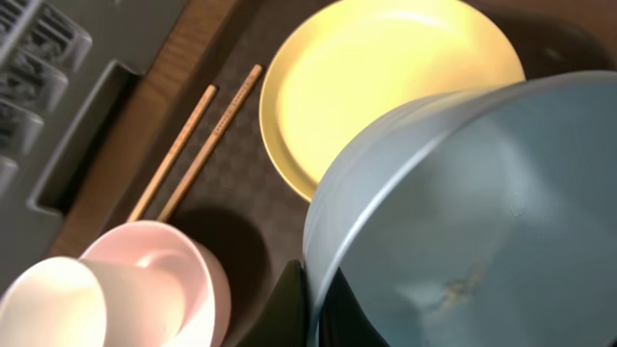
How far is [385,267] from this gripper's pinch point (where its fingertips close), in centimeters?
5.7

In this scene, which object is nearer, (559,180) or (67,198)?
(559,180)

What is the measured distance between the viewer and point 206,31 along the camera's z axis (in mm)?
314

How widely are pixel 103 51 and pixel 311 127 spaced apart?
200mm

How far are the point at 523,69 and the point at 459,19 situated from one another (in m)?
0.058

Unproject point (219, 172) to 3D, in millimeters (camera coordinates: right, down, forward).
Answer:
(-72, 0, 262)

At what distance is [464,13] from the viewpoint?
0.745ft

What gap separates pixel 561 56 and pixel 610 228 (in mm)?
164

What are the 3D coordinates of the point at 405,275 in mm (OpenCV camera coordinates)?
(45, 47, 141)

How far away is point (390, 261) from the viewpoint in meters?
0.139

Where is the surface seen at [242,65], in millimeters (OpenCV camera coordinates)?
(-58, -98, 286)

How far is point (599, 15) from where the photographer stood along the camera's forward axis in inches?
8.75

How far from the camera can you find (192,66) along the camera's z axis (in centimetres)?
30.5

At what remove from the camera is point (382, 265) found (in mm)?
138

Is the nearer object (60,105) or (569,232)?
(569,232)

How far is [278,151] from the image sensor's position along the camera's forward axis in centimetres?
23.7

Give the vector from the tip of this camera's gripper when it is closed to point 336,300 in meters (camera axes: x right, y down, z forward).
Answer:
(0.007, -0.007, -0.027)

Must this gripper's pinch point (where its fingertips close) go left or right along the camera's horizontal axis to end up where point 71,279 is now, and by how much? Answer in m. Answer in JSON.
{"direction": "left", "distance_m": 0.125}

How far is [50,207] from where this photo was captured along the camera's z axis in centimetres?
28.1

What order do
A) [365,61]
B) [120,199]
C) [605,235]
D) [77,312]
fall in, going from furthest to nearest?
1. [120,199]
2. [365,61]
3. [77,312]
4. [605,235]

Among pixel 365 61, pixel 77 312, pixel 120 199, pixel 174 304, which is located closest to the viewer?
pixel 77 312

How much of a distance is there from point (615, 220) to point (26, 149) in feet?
1.203

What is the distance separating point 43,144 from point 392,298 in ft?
0.969

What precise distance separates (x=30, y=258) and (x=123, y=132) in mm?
138

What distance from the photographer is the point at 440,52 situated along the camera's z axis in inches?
9.32

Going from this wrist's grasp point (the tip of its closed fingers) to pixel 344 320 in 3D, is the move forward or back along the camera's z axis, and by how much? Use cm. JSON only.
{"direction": "back", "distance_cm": 3.5}
